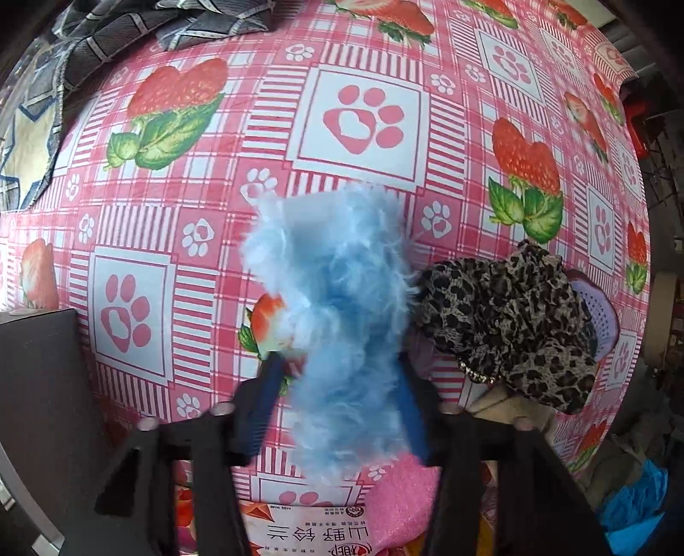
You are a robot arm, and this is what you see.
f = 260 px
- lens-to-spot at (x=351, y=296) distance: 94 millimeters
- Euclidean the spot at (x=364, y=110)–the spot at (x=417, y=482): 203 millimeters
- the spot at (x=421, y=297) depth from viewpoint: 122 millimeters
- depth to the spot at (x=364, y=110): 118 millimeters
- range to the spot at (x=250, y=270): 122 millimeters
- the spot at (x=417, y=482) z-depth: 109 millimeters
